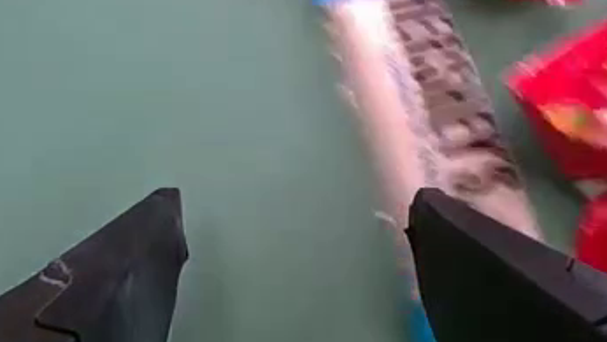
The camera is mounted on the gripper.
**Question:** What's the length of the vector from point [532, 123] to point [37, 34]?
a: 8.3 in b: 4.7 in
**Answer:** b

**Question:** Between point [2, 256] and point [0, 300], what's the distance?
a: 1.2 in b: 2.7 in
**Answer:** b

**Question:** How far into the scene is point [35, 99], counting from the camera?
a: 5.3 in b: 2.9 in
**Answer:** a

**Question:** Which is further into the scene, point [0, 300] or point [2, 256]?
a: point [0, 300] b: point [2, 256]
**Answer:** b

**Question:** Quick one: depth of point [504, 102]?
a: 19.2 in b: 5.3 in c: 8.1 in d: 12.5 in
**Answer:** b

**Question:** Distance of point [297, 214] from the lens?
a: 19.6 in b: 5.0 in c: 38.9 in d: 9.9 in
**Answer:** b

**Question:** What's the z-distance of point [532, 123] from the camera?
a: 10.3 in b: 4.7 in
**Answer:** b

**Question:** what is distance of point [37, 34] to the camera
a: 2.5 in b: 1.2 in c: 5.5 in
**Answer:** c

